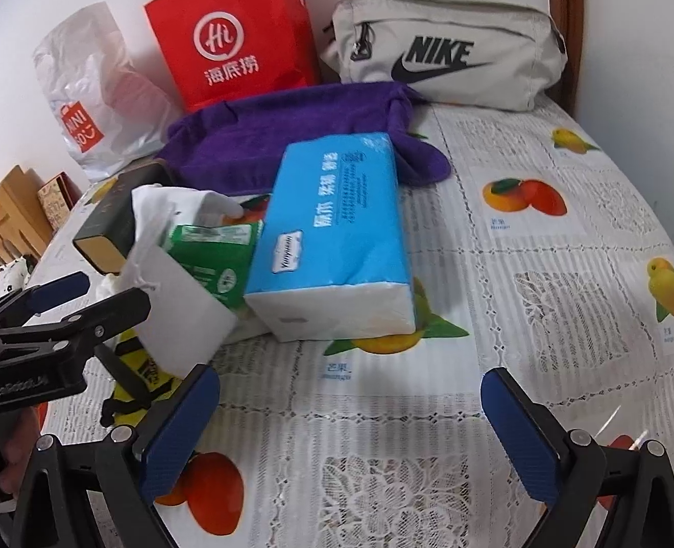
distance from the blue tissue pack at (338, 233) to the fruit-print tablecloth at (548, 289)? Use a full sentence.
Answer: The actual distance between the blue tissue pack at (338, 233) and the fruit-print tablecloth at (548, 289) is close to 14.9 cm.
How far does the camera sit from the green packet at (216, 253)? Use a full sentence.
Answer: By my estimate, the green packet at (216, 253) is 20.7 cm from the camera.
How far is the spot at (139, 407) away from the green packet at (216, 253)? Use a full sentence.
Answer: The segment joining the spot at (139, 407) and the green packet at (216, 253) has a length of 11.8 cm.
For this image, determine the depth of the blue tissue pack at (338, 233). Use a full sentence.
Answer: In this image, the depth of the blue tissue pack at (338, 233) is roughly 16.8 cm.
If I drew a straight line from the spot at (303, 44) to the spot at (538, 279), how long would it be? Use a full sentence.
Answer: The vector from the spot at (303, 44) to the spot at (538, 279) has a length of 46.0 cm.
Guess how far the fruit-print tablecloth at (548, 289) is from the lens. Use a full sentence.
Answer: By my estimate, the fruit-print tablecloth at (548, 289) is 18.3 cm from the camera.
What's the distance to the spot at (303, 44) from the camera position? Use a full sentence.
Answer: The camera sees the spot at (303, 44) at a depth of 39.5 cm.
